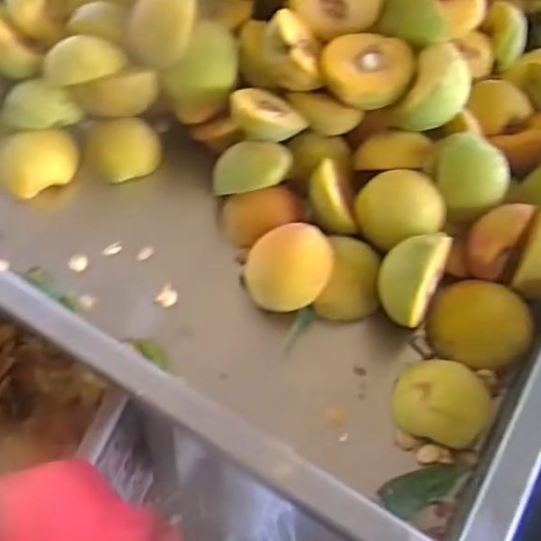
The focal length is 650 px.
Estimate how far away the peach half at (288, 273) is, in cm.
45.0
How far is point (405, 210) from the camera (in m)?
0.46
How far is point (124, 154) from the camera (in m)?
0.52
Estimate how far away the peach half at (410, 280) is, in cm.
43.5
